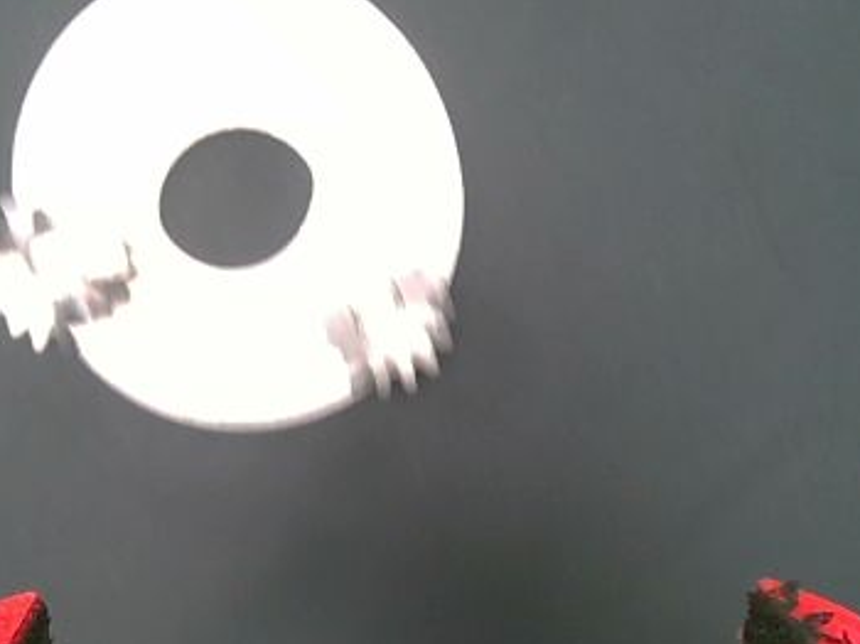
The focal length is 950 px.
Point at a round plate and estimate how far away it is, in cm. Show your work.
Location: (237, 205)
Endpoints: (79, 344), (395, 28)
Size in the image = √((395 - 79)² + (344 - 28)²) = 447 px
Real size ≈ 14.2 cm
Depth = focal length × real size / size in the image = 950 × 14.2 / 447 = 30.2 cm
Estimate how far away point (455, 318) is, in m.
0.307
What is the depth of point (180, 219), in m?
0.306
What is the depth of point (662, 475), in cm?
31.3
